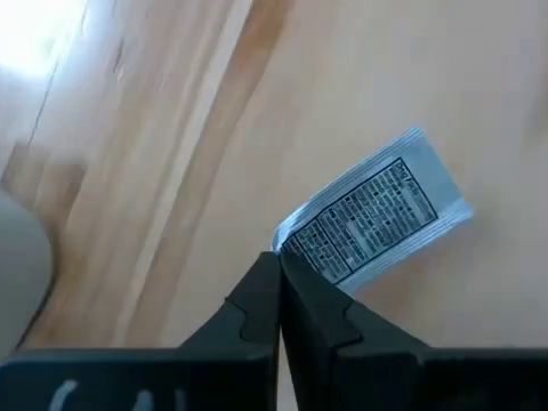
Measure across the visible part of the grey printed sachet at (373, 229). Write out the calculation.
Actual size ≈ 3.0 cm
Endpoints: (338, 177), (395, 262)
Size in the image = √((395 − 338)² + (262 − 177)²) = 102 px
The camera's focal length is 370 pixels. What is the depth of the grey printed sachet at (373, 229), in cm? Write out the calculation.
Depth = focal length × actual size ÷ size in the image = 370 × 3.0 ÷ 102 = 10.9 cm
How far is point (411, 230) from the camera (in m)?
0.104
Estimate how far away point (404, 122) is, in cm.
11.7
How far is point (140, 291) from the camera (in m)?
0.137
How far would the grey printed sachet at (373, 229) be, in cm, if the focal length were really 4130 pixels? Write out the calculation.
Depth = focal length × actual size ÷ size in the image = 4130 × 3.0 ÷ 102 = 121.5 cm
